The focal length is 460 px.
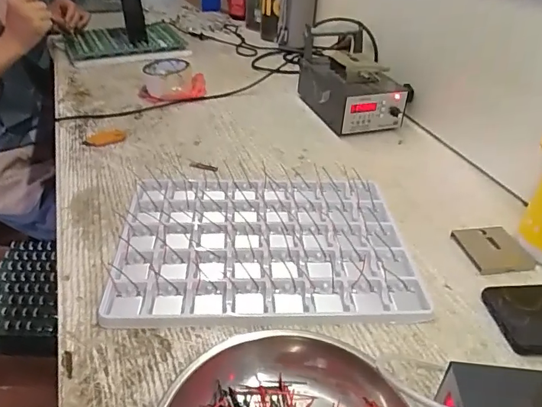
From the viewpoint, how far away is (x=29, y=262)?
37.30 inches

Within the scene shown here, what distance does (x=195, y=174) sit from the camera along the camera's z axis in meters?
0.627

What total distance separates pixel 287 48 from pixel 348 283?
2.392 ft

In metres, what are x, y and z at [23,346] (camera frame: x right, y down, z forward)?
(-0.447, 0.258, 0.832)

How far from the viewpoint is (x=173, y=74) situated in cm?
80.1

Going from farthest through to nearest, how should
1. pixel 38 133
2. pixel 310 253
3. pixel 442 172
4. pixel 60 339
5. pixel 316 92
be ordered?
pixel 38 133 > pixel 316 92 > pixel 442 172 > pixel 310 253 > pixel 60 339

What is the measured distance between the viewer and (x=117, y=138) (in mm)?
687

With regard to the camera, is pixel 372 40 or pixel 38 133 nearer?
pixel 372 40

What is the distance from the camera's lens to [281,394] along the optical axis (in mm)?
371

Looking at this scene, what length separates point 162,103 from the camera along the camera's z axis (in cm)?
80.6

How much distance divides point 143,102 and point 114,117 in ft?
0.258

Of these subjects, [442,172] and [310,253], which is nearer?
[310,253]

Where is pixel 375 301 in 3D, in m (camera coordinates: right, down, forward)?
(0.102, 0.095, 0.455)

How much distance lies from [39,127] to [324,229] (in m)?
0.779

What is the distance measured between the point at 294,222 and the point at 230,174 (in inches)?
5.11

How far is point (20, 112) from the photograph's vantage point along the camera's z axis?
95.8 centimetres

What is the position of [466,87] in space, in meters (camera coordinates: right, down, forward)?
(0.310, -0.184, 0.742)

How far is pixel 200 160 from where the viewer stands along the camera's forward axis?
0.657m

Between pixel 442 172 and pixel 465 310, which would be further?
pixel 442 172

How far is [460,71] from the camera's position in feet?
2.401

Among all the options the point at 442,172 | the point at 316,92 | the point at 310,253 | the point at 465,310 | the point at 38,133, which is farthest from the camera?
the point at 38,133

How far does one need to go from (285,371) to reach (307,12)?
947mm

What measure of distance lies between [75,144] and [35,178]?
403mm
